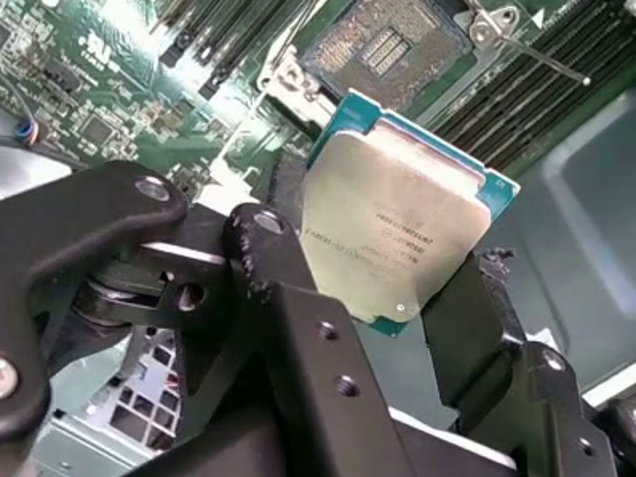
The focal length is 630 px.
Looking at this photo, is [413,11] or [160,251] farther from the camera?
[413,11]

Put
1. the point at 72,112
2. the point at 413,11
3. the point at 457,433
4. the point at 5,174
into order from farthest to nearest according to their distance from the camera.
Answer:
1. the point at 5,174
2. the point at 72,112
3. the point at 413,11
4. the point at 457,433

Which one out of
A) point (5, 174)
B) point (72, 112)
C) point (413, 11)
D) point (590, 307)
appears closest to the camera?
point (590, 307)

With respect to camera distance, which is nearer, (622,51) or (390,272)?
(390,272)

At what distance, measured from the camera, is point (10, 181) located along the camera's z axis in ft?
1.113

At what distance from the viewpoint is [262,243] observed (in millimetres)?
105

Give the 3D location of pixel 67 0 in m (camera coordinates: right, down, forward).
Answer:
(-0.107, -0.102, 0.278)

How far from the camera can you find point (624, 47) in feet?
0.900

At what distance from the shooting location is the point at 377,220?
0.472 feet

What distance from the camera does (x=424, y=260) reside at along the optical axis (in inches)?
5.86

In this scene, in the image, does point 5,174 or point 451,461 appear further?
point 5,174

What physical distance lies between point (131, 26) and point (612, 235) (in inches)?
8.62

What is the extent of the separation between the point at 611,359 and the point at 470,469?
13.6cm

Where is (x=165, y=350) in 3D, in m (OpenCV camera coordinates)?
(-0.089, 0.066, 0.369)

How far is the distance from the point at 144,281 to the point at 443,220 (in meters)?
0.070

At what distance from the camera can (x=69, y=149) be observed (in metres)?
0.314

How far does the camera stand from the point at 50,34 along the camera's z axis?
285 mm

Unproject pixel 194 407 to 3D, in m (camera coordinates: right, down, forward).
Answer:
(-0.020, 0.027, 0.101)

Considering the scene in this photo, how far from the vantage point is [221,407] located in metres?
0.094

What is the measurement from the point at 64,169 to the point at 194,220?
9.79 inches

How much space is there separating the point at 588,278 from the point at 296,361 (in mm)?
186

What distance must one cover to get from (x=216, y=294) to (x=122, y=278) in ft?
0.051

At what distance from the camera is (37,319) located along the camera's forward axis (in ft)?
0.273
